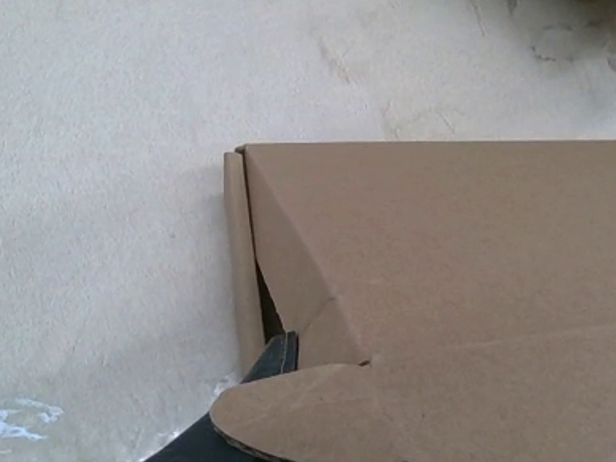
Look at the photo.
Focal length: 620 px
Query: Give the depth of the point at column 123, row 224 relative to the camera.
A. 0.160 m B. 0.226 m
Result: B
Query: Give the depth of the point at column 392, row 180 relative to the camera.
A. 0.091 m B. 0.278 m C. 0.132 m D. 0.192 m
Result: D
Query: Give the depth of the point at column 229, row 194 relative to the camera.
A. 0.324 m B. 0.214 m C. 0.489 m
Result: B
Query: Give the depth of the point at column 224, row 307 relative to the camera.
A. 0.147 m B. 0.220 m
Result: B
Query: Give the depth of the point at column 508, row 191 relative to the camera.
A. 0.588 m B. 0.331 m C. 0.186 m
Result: C
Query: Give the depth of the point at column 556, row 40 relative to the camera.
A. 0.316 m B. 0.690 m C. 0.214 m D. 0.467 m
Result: A
